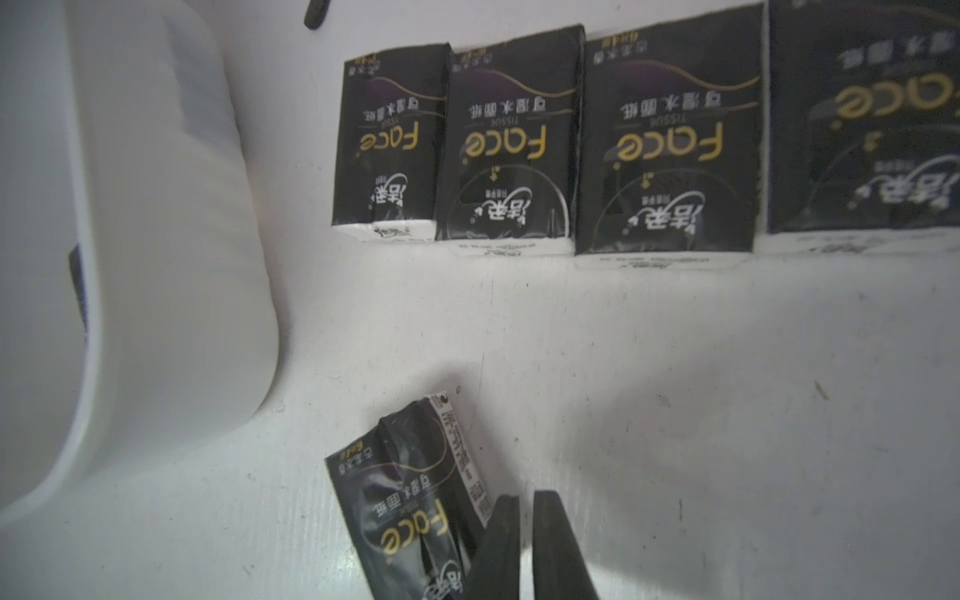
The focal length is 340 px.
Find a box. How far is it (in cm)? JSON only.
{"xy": [508, 169], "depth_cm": 10.5}
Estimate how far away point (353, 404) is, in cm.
14.4
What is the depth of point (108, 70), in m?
0.11
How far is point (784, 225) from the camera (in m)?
0.08
